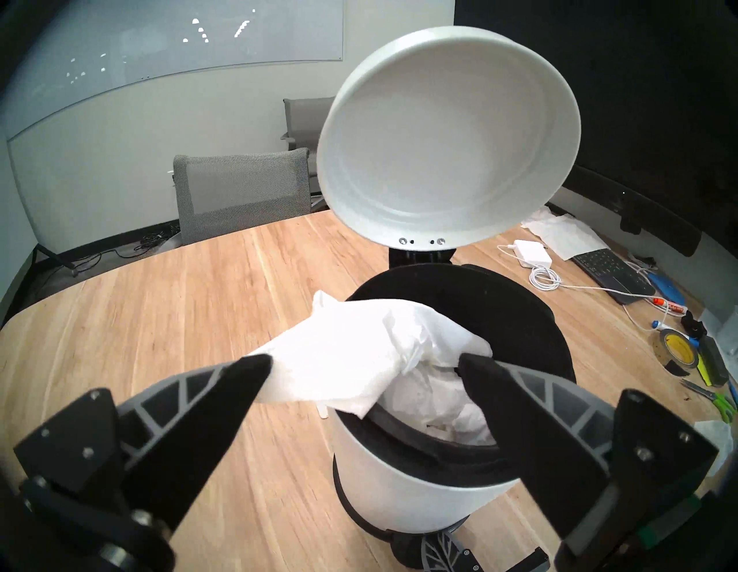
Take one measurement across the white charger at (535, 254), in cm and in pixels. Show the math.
Physical size ≈ 8.6 cm
Edge pixels: (515, 252), (549, 256)
Size in pixels = √((549 − 515)² + (256 − 252)²) = 34 px
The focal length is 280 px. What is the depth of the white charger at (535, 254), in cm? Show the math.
Depth = focal length × physical size / size in pixels = 280 × 8.6 / 34 = 70.8 cm
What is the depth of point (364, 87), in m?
0.15
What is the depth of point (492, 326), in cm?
23.0
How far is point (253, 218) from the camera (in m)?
0.92
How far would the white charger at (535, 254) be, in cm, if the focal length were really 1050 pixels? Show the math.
Depth = focal length × physical size / size in pixels = 1050 × 8.6 / 34 = 265.6 cm
